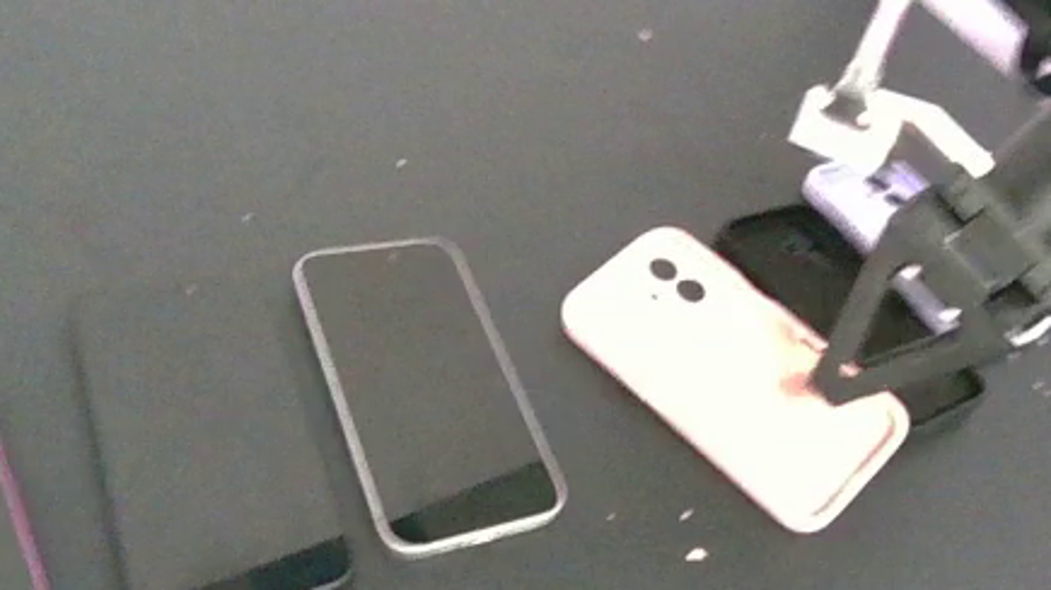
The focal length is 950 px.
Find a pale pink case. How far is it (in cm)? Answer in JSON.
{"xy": [721, 366], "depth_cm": 43.4}
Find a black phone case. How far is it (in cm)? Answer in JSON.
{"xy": [225, 523], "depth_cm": 32.0}
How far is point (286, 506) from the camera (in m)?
0.33
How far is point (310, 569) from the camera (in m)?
0.32
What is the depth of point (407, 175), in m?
0.46
